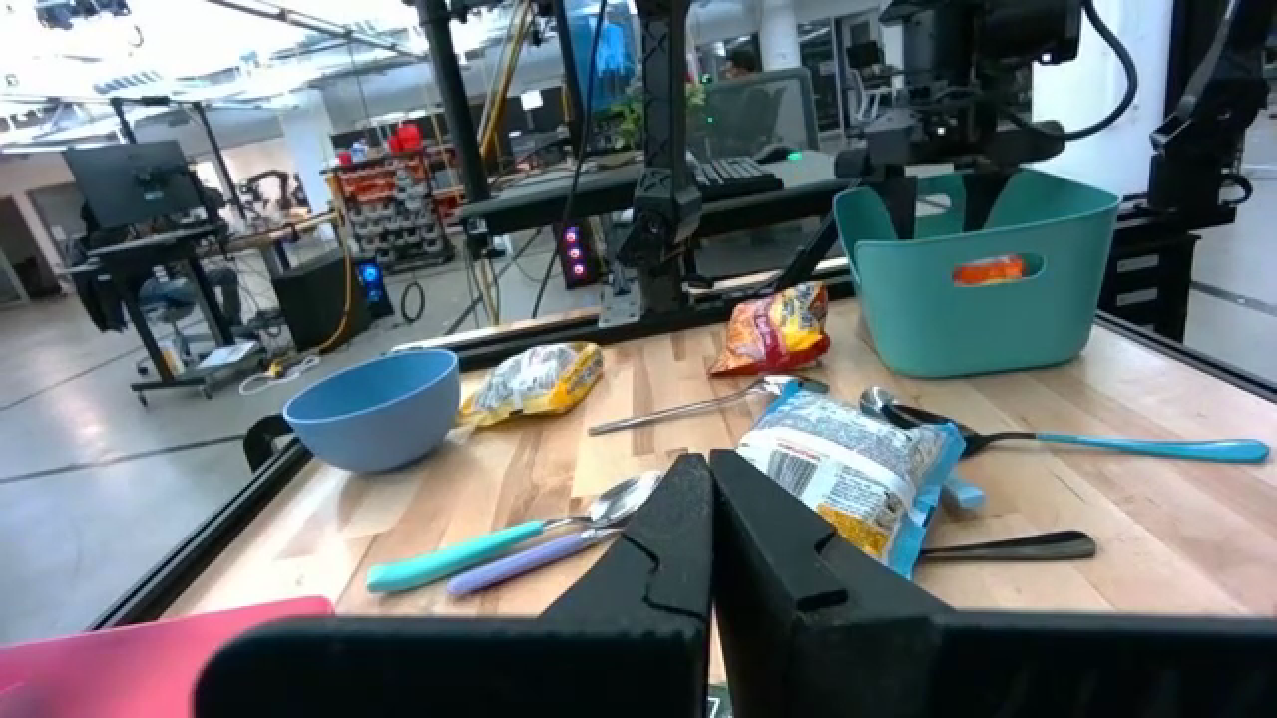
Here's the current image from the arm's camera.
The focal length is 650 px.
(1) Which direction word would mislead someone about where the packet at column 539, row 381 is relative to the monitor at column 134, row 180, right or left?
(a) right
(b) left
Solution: b
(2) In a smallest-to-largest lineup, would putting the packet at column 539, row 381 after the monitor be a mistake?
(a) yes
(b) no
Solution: a
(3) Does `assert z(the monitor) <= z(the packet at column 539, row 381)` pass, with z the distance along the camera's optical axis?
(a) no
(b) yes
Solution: a
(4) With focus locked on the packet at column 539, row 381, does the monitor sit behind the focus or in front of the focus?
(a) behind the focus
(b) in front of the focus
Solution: a
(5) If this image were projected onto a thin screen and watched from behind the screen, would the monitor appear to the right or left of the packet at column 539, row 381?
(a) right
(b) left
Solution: a
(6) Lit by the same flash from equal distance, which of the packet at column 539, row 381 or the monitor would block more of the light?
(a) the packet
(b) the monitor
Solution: b
